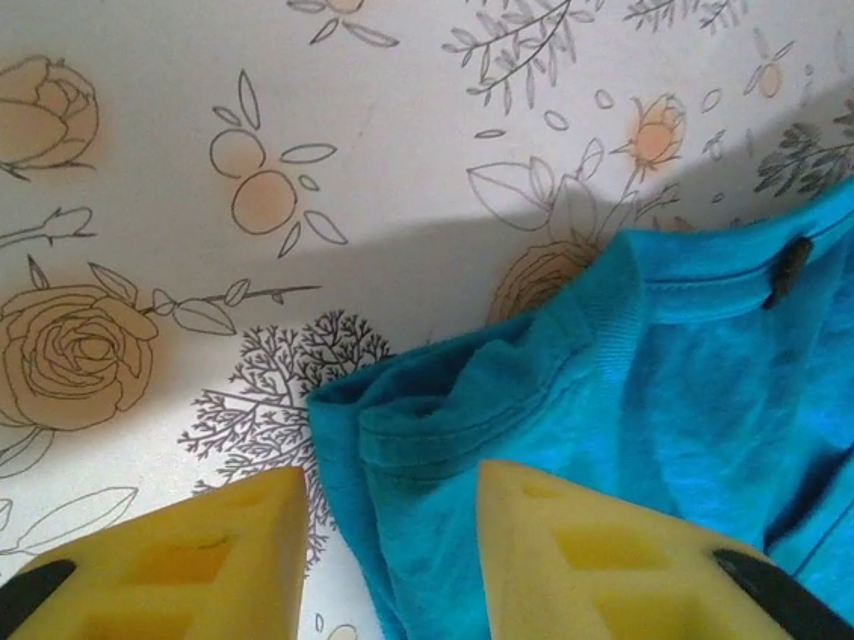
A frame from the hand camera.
(1) How far across, left or right, is the blue fabric at pixel (686, 401) from the jaws? Reply in plain English.
Solution: From here, 7.5 centimeters right.
(2) how far ahead of the gripper tips is the blue fabric at pixel (686, 401) along its axis
Reply in plain English.
Solution: Estimated 5.0 centimeters.
